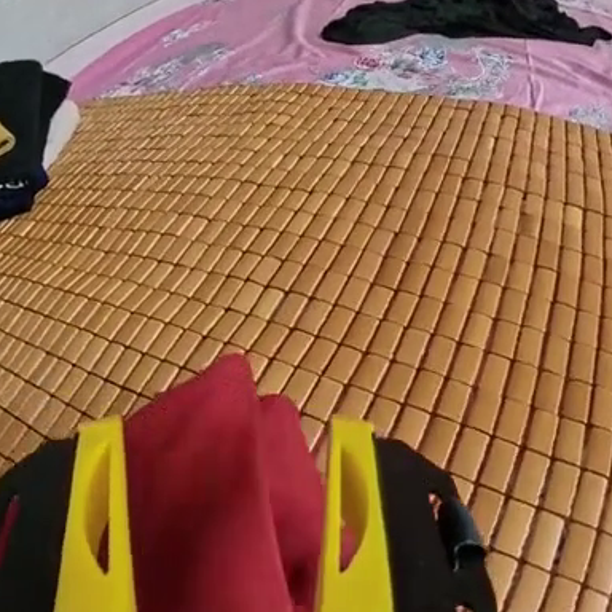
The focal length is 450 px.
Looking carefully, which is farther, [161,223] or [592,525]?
[161,223]

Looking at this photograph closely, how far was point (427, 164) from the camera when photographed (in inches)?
23.80

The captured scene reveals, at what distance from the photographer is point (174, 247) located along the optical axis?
1.819 ft

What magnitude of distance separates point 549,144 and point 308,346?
50.2 cm

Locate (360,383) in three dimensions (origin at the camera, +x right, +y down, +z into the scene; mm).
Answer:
(49, 66, 393)

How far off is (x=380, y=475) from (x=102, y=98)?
1.227 m

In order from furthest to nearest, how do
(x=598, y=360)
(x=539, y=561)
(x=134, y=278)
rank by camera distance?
(x=134, y=278)
(x=598, y=360)
(x=539, y=561)

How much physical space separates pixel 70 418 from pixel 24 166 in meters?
0.520

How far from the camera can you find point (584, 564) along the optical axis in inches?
10.46

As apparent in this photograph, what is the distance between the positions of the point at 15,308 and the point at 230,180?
35.3 centimetres

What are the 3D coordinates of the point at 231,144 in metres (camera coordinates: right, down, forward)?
(-0.112, -0.267, 0.716)

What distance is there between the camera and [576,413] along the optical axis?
348mm

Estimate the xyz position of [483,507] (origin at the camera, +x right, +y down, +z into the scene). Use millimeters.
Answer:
(141, 144, 307)

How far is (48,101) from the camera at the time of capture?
776 mm

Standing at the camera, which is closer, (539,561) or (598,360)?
(539,561)

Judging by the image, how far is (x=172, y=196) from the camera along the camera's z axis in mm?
639

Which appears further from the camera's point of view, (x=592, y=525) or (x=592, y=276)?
(x=592, y=276)

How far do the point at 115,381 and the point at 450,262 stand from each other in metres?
0.372

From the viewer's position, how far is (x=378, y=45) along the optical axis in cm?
93.4

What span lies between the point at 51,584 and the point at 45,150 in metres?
0.942

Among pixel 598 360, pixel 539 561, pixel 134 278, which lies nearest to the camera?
pixel 539 561

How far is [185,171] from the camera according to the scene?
2.247ft

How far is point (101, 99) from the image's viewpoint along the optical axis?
1.034 m
